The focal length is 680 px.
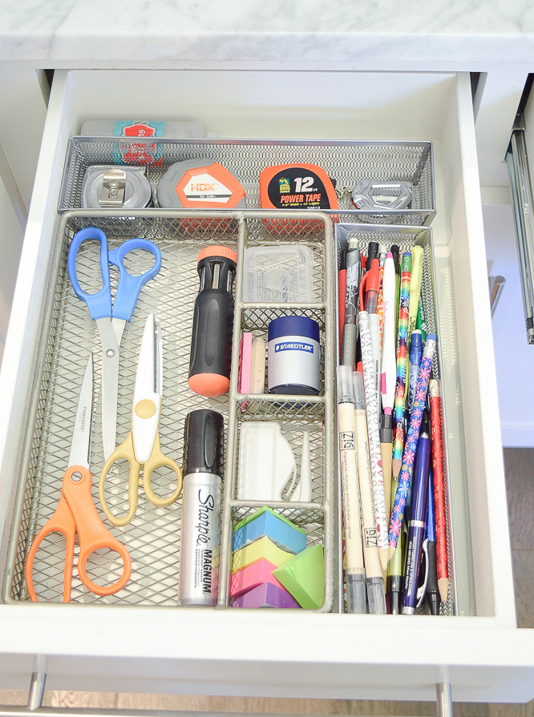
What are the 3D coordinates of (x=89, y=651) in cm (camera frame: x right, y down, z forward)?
(-12, 19, 44)

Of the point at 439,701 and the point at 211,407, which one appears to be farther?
the point at 211,407

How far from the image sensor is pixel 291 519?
60 cm

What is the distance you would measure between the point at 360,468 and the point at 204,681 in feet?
0.70

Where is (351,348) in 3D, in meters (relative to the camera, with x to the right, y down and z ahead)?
(0.08, -0.01, 0.66)

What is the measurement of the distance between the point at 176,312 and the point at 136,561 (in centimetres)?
26

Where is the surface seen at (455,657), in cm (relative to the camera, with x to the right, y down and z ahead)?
(12, 19, 44)

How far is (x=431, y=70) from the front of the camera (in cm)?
69

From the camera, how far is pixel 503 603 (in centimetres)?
48

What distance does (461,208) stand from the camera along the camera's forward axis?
0.66 meters

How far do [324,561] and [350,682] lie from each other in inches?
3.5

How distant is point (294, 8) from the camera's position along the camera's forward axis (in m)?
0.67

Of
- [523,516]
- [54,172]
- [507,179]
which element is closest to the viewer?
[54,172]

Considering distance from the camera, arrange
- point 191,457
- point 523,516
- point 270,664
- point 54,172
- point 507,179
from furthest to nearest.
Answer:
point 523,516 > point 507,179 > point 54,172 > point 191,457 > point 270,664

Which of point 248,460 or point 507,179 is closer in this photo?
point 248,460

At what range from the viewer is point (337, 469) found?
585mm

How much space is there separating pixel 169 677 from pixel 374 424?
0.27 metres

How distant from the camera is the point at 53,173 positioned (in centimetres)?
68

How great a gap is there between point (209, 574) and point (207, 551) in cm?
2

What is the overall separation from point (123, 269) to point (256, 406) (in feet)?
0.68

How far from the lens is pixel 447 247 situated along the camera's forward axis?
722 mm

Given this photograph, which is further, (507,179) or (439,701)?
(507,179)

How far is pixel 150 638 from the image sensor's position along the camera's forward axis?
0.45 meters
